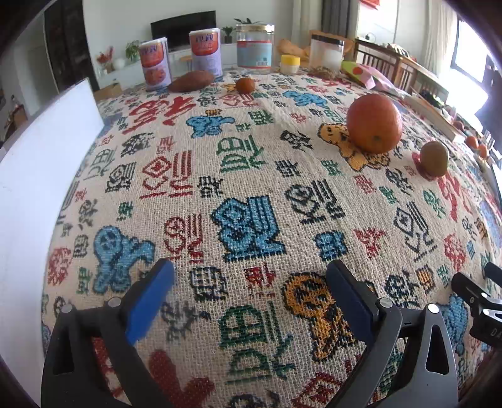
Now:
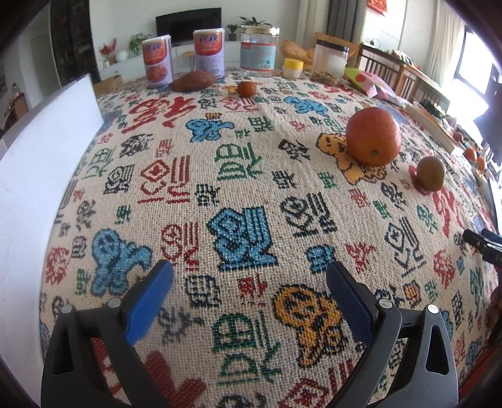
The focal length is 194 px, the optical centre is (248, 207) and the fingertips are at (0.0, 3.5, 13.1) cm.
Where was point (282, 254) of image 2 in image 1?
[290, 241]
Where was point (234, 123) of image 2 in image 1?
[234, 117]
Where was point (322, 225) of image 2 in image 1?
[329, 211]
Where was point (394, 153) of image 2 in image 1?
[397, 139]
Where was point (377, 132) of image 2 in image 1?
[377, 117]
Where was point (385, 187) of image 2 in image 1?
[389, 173]
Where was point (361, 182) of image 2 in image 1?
[365, 169]
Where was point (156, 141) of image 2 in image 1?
[156, 139]
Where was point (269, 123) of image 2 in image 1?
[270, 116]
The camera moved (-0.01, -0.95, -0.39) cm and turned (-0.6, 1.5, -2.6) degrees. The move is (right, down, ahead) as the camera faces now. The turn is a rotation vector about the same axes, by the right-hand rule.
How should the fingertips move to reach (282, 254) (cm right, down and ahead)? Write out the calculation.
Same point in image 1: (290, 241)
Lens distortion: small
Corrected for the turn = (290, 241) rotated by (0.6, -1.5, 2.6) degrees = (283, 240)
Disparity in y = 240 − 254 = -14 px
Pixels from centre = 240 − 207 = 33 px
Depth = (focal length × move down − pixels from centre × move ahead) / disparity = (194 × (-0.95) − 33 × (-0.39)) / (-14) = (-184.3 − (-12.87)) / (-14) = -171.43 / (-14) = 12.2 cm
Right of the camera = (x − centre x) × depth / focal length = (282 − 248) × 12.2 / 194 = 2.1 cm
Down from the camera = (y − centre y) × depth / focal length = (254 − 207) × 12.2 / 194 = 3.0 cm
From the fingertips = (right, down, depth) − fingertips = (2.1, 3.0, 12.2) − (0.0, 3.5, 13.1) = (2.1, -0.5, -0.9) cm
Between the fingers? maybe
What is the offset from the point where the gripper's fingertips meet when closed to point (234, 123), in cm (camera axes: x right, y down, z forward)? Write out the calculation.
Same point in image 1: (234, 117)
Lens distortion: small
Corrected for the turn = (234, 117) rotated by (0.6, -1.5, 2.6) degrees = (233, 114)
Disparity in y = 114 − 123 = -9 px, too small to triangulate
Depth ≈ 22.4 cm
Right of the camera ≈ -1.7 cm
Down from the camera ≈ -10.5 cm
From the fingertips = (right, down, depth) − fingertips = (-1.7, -10.5, 22.4) − (0.0, 3.5, 13.1) = (-1.7, -14.0, 9.3) cm
Between the fingers? no
